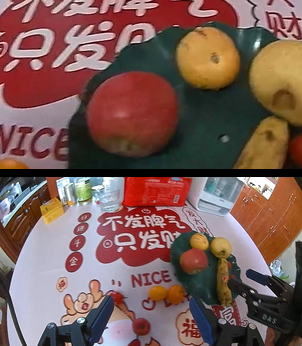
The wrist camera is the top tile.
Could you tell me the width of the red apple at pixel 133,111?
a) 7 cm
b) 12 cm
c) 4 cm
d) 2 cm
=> a
